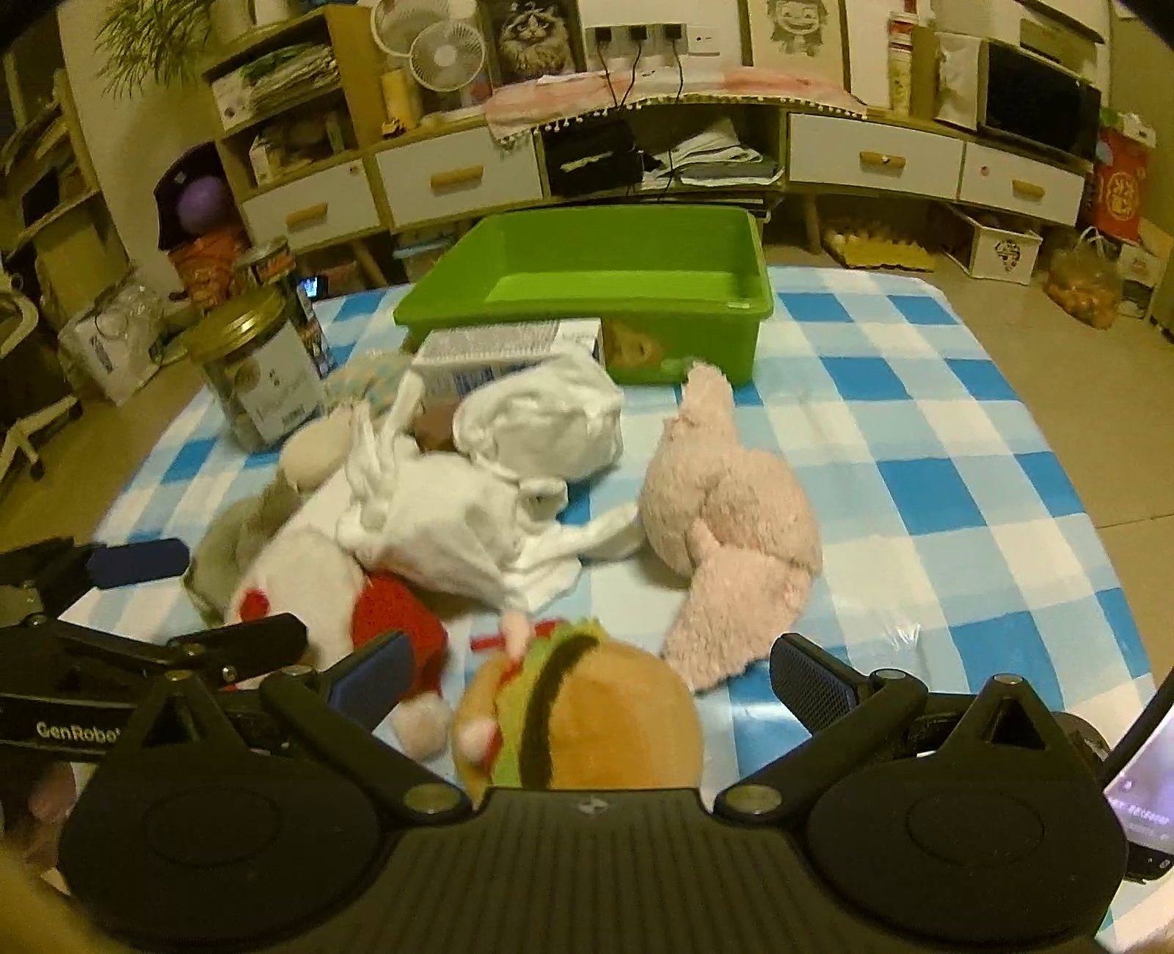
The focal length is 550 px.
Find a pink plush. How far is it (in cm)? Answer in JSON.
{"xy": [727, 514], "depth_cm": 21.5}
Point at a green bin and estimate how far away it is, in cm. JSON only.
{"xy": [674, 279], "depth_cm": 46.2}
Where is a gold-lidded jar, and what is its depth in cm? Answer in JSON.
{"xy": [250, 356], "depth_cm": 31.2}
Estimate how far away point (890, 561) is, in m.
0.24
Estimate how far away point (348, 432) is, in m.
0.31
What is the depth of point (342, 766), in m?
0.06
